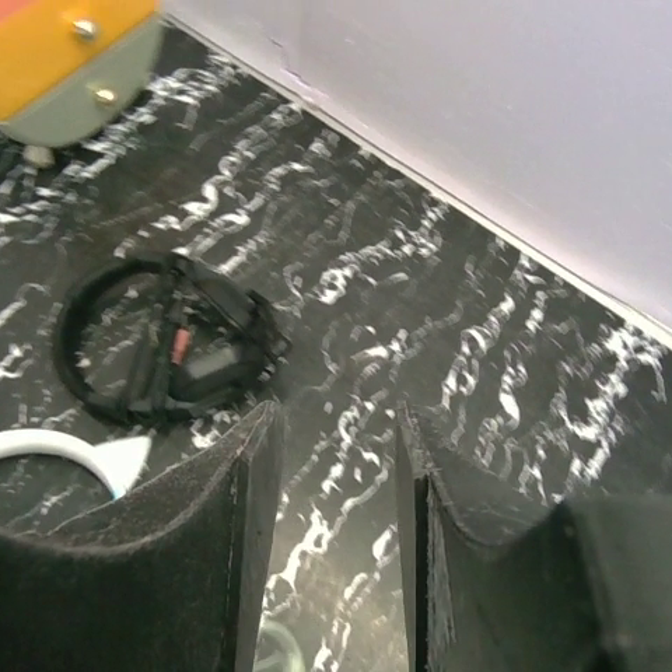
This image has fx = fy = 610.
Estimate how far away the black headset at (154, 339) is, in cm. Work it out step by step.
Physical span ≈ 18.9 cm
Edges: (59, 377), (262, 297)
Span in the image = √((262 − 59)² + (377 − 297)²) = 218 px
Distance from the camera = focal length × physical span ÷ span in the image = 610 × 18.9 ÷ 218 = 52.9 cm
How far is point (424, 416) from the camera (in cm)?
58.6
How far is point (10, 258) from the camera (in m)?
0.591
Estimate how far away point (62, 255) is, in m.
0.601
